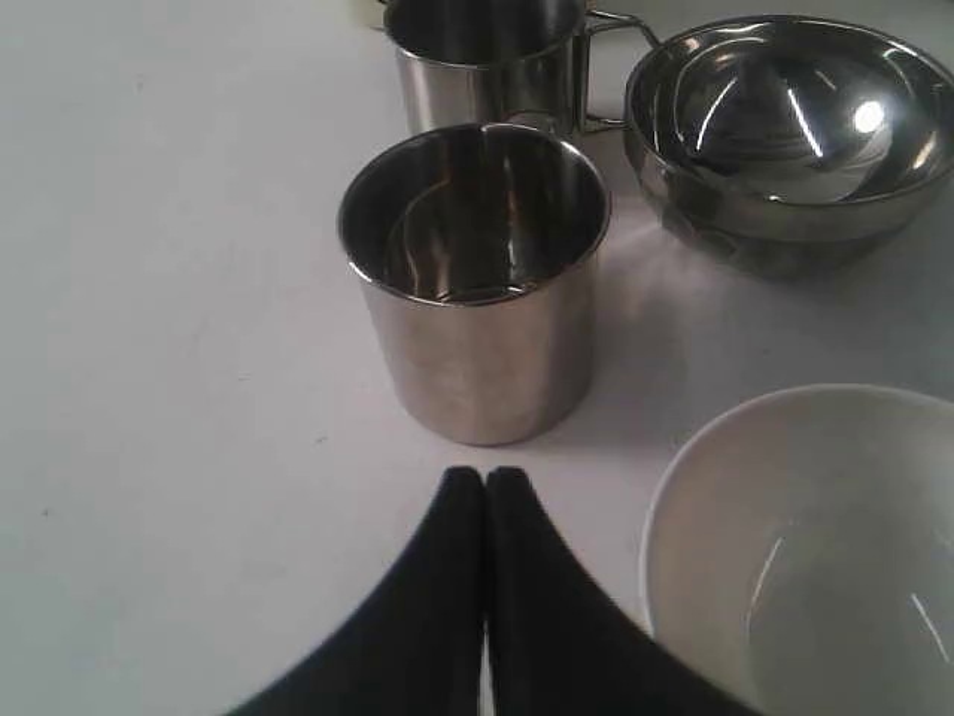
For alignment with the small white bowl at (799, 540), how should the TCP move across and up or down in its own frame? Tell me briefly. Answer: It's 93 mm right and 62 mm down.
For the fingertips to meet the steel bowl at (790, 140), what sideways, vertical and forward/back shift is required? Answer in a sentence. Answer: The steel bowl at (790, 140) is 126 mm right, 37 mm up and 204 mm forward.
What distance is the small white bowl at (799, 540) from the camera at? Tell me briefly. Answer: Estimated at 215 mm.
